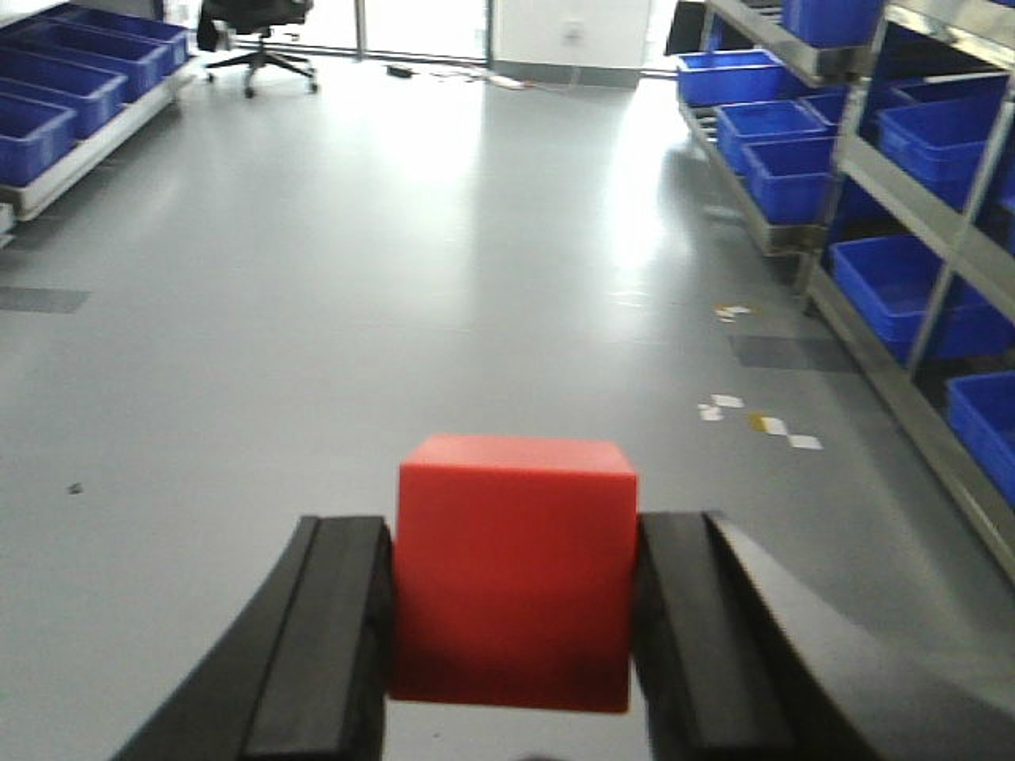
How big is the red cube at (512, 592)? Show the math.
Actual span ≈ 3.7 cm
Opposite edges: (507, 705), (520, 439)
Span in pixels = √((520 − 507)² + (705 − 439)²) = 266 px
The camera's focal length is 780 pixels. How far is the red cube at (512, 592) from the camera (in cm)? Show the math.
Depth = focal length × actual span ÷ span in pixels = 780 × 3.7 ÷ 266 = 10.8 cm
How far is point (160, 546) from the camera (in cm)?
147.4
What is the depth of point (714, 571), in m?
0.099
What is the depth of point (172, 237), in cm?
257.2
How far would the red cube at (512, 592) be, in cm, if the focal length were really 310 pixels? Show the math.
Depth = focal length × actual span ÷ span in pixels = 310 × 3.7 ÷ 266 = 4.3 cm
